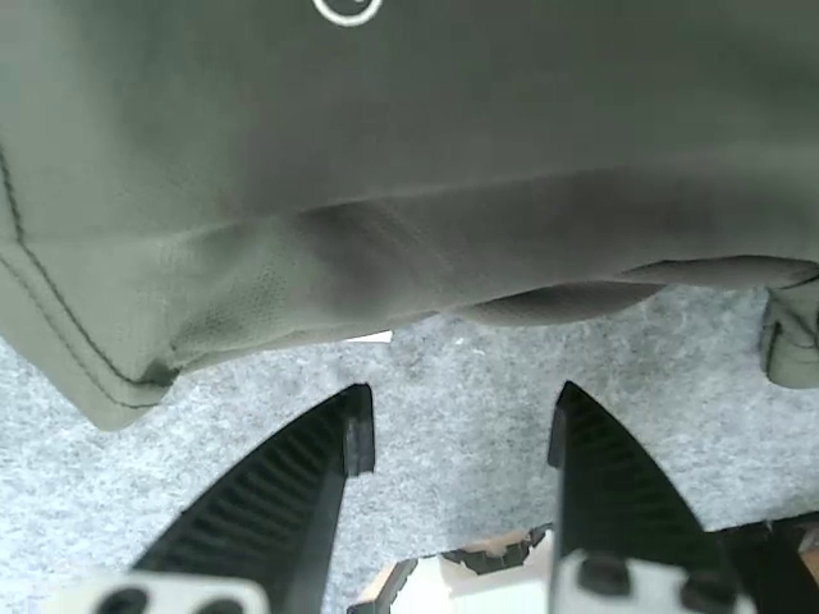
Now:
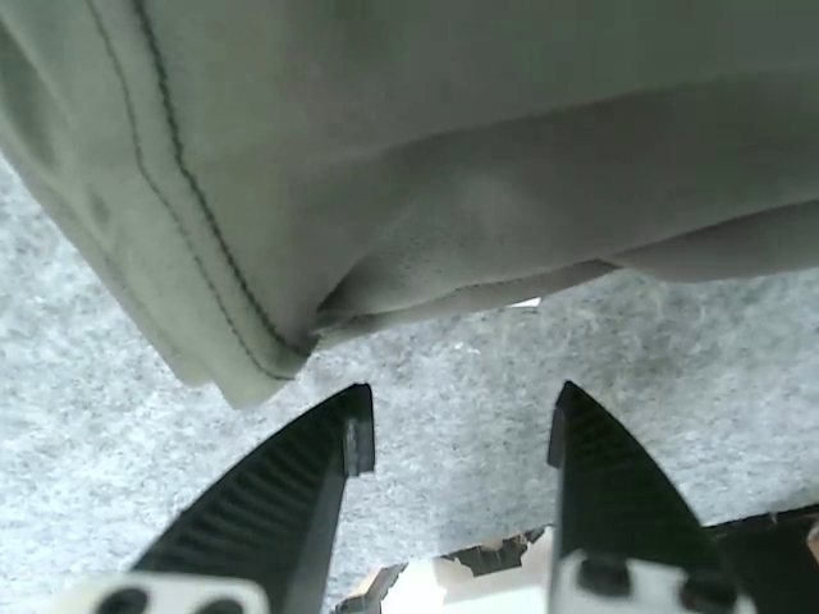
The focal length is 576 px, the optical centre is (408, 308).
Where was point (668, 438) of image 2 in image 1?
[662, 440]
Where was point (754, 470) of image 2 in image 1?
[746, 475]
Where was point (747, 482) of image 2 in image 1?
[741, 488]
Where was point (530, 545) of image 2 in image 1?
[532, 547]
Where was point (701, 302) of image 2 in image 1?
[682, 308]
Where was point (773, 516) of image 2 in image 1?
[769, 523]
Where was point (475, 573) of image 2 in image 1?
[479, 572]
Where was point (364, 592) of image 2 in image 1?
[375, 595]
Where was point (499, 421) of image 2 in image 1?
[503, 419]
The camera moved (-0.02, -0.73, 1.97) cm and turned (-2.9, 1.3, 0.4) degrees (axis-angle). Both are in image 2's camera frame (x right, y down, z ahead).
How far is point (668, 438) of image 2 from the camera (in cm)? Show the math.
In image 1: (662, 440)
Lens distortion: small
With the camera's turn undone = (662, 440) rotated by (2.9, -1.3, -0.4) degrees = (645, 407)
Disparity in y = 407 - 438 = -31 px
Pixels from centre = 407 - 308 = 99 px
Depth = (focal length * move down - pixels from centre * move ahead) / disparity = (576 * (-0.73) - 99 * 1.97) / (-31) = (-420.48 - 195.03) / (-31) = -615.51 / (-31) = 19.9 cm
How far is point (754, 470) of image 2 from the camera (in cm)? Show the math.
In image 1: (746, 475)
Lens distortion: small
With the camera's turn undone = (746, 475) rotated by (2.9, -1.3, -0.4) degrees = (725, 440)
Disparity in y = 440 - 470 = -30 px
Pixels from centre = 440 - 308 = 132 px
Depth = (focal length * move down - pixels from centre * move ahead) / disparity = (576 * (-0.73) - 132 * 1.97) / (-30) = (-420.48 - 260.04) / (-30) = -680.52 / (-30) = 22.7 cm
